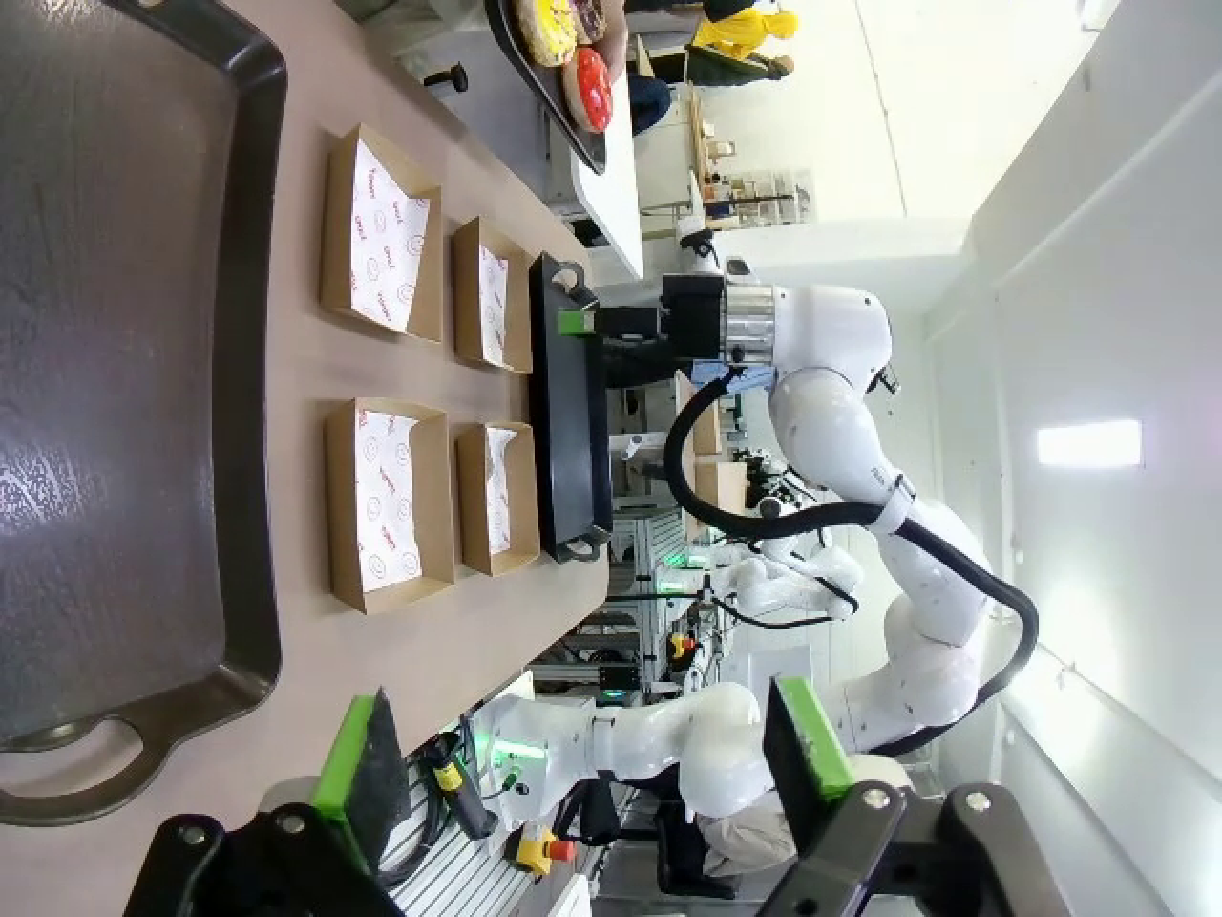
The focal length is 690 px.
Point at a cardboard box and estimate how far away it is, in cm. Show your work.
Pixel: (430, 434)
Edges: (385, 401), (394, 609)
Size in the image = √((394 - 385)² + (609 - 401)²) = 208 px
Physical size ≈ 15.9 cm
Distance from the camera = focal length × physical size / size in the image = 690 × 15.9 / 208 = 52.7 cm
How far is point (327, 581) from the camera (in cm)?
44.4
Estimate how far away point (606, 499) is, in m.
1.089
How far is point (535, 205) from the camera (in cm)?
90.2
